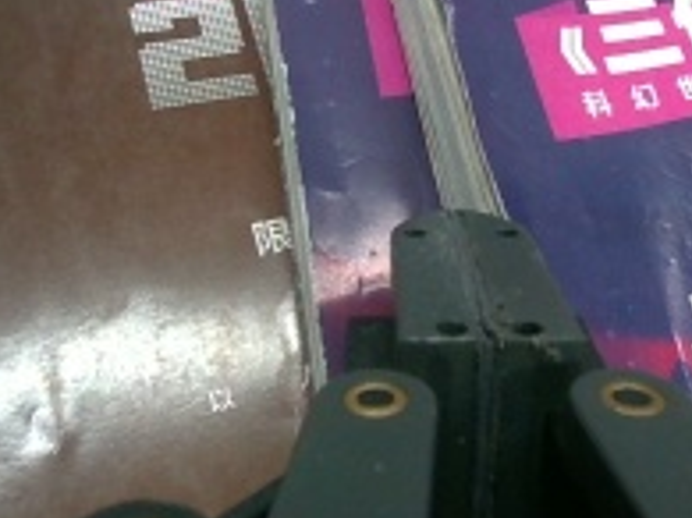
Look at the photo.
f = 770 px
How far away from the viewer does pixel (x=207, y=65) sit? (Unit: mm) Its depth is about 133mm.
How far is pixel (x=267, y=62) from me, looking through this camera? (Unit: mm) It's about 135mm away.
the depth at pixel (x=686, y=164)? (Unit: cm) I'd estimate 11.8cm.
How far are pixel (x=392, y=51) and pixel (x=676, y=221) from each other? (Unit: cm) They're about 5.4cm apart.
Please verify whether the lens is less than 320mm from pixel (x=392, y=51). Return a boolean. true
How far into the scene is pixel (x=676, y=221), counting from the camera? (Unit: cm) The camera is 11.2cm from pixel (x=676, y=221).
